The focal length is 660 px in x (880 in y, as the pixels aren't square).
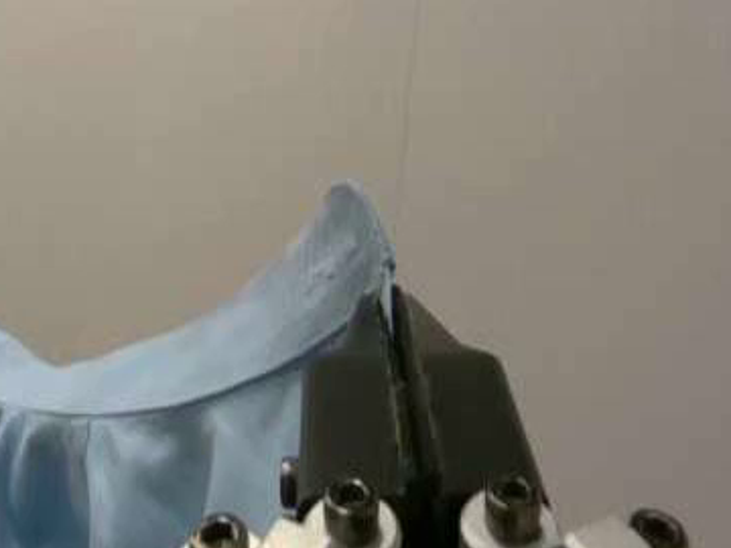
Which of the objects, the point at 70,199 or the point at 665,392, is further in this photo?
the point at 70,199

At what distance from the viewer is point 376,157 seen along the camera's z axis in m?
0.849

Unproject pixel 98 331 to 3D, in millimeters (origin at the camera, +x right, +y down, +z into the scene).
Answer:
(-448, 72, 1068)

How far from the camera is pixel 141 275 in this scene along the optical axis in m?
1.039

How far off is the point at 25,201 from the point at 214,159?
0.496 meters

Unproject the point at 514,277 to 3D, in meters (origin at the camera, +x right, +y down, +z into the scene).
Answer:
(0.162, 0.003, 0.729)

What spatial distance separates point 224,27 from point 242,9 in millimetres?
37

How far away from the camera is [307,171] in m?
0.900

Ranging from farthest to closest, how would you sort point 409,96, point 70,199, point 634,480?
point 70,199
point 409,96
point 634,480

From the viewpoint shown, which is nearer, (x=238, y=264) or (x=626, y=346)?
(x=626, y=346)

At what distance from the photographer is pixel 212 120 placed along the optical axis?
1010 mm

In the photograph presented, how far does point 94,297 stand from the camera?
1.091 meters

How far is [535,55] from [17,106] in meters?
1.049

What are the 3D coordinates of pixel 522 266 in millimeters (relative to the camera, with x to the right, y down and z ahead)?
(169, -5, 725)

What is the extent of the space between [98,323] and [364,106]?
0.540 meters

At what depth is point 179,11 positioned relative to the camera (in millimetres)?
1093

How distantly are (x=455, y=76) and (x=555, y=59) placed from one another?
0.118 meters

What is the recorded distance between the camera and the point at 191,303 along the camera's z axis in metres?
0.937

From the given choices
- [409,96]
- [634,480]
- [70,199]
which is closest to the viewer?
[634,480]

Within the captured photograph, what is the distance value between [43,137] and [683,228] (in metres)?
1.111

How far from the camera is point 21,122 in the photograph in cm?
128.6

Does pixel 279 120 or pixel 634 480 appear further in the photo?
pixel 279 120

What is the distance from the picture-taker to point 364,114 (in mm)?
870
